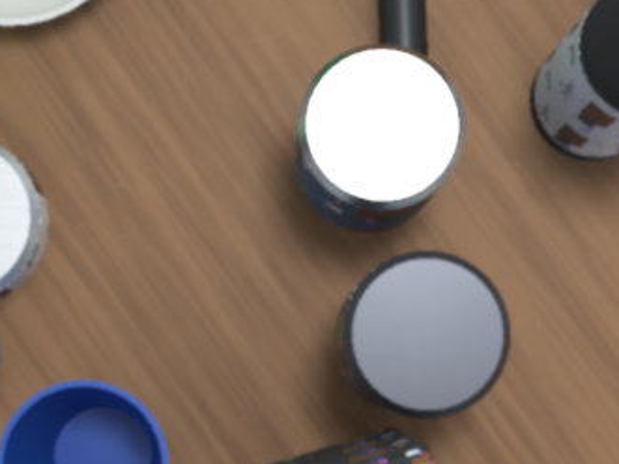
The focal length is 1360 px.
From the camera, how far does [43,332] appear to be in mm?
699

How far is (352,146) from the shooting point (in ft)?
1.968

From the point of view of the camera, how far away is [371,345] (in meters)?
0.591

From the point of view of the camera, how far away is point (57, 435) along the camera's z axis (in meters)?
0.685
